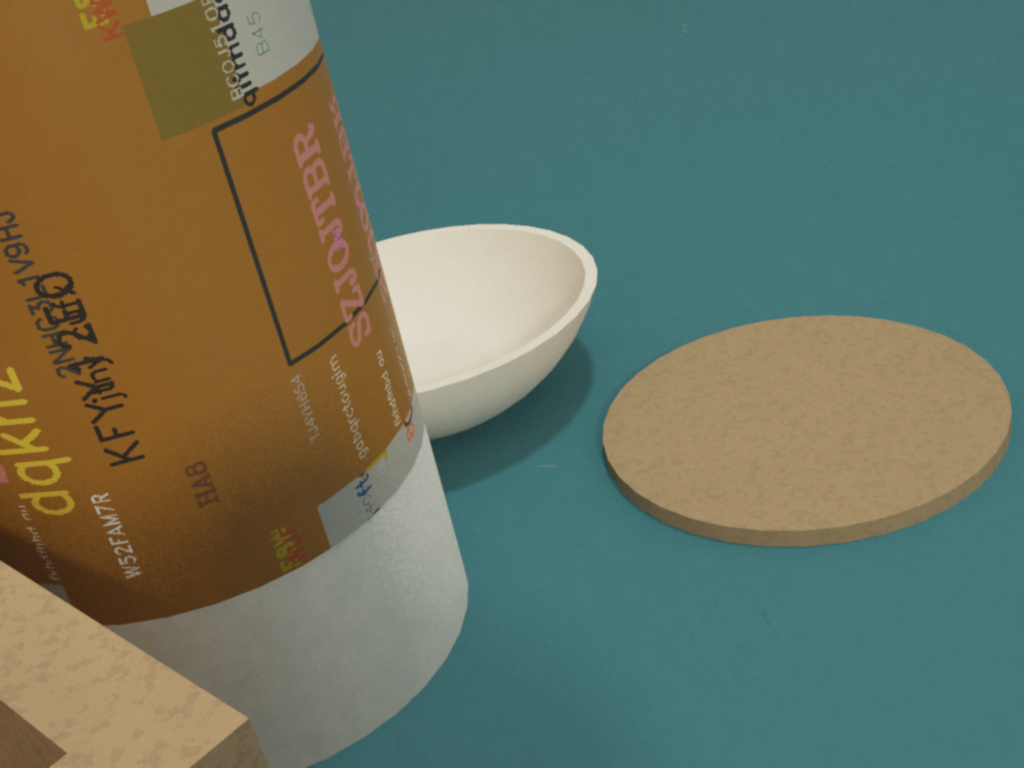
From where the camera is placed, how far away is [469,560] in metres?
0.264

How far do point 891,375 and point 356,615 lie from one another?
5.61 inches

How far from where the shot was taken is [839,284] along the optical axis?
33.9 centimetres

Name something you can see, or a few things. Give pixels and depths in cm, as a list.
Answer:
- coaster (808,430): 27.4 cm

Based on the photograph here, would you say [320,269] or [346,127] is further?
[346,127]

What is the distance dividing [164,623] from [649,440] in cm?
12.4

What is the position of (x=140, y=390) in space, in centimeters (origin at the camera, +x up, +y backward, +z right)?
(-0.1, -18.1, -5.5)

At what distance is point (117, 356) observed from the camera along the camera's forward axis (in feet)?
0.583

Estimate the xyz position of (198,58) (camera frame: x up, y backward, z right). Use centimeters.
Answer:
(4.5, -17.0, -4.3)

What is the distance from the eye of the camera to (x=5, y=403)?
180 mm

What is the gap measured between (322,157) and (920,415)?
14.8cm

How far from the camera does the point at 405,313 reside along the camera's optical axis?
35.5cm

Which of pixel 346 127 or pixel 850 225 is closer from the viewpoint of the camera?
pixel 850 225

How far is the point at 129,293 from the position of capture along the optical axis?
6.87 inches

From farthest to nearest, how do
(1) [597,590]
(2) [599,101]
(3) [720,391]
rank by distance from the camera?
(2) [599,101]
(3) [720,391]
(1) [597,590]

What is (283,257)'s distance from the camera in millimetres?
188

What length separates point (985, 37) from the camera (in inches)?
19.68

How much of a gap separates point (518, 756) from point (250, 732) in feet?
0.321
